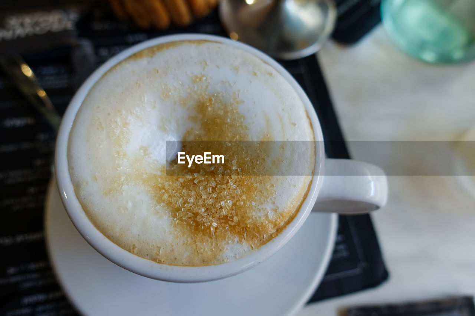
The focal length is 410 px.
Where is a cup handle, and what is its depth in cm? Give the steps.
Location: (351, 187)
Edges: (320, 190), (387, 184)
Span in the image = sqrt((387 - 320)**2 + (190 - 184)**2) = 67 px
Physical span ~ 2.7 cm
Depth = focal length * physical span / span in the image = 410 * 2.7 / 67 = 16.5 cm
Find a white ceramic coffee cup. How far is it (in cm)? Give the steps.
Location: (320, 186)
Edges: (57, 179), (387, 190)
Span in the image = sqrt((387 - 57)**2 + (190 - 179)**2) = 330 px
Physical span ~ 11.8 cm
Depth = focal length * physical span / span in the image = 410 * 11.8 / 330 = 14.7 cm
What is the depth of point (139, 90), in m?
0.15
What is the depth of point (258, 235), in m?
0.14
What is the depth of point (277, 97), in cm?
15.1
